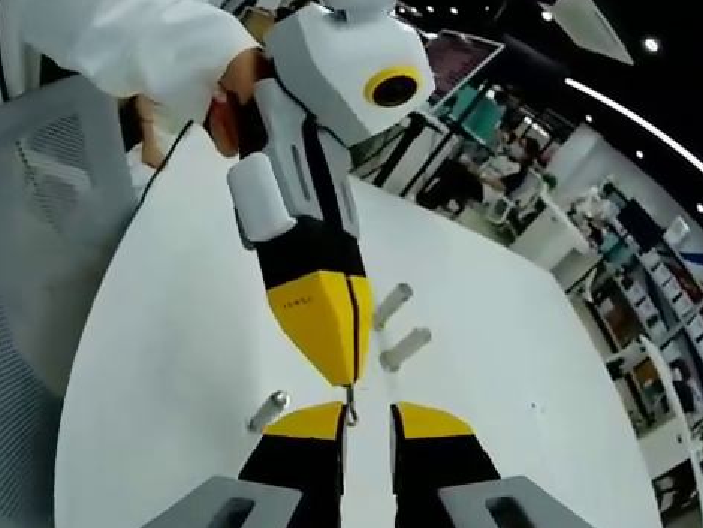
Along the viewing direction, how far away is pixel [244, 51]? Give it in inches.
5.2 in.
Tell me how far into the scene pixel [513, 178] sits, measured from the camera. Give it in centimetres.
254.9 cm.
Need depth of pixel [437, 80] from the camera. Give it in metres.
0.651 m.
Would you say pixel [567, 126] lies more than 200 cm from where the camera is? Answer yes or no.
Yes.
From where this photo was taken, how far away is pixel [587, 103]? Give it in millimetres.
4037 mm.
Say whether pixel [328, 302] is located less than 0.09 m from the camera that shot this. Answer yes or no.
No.
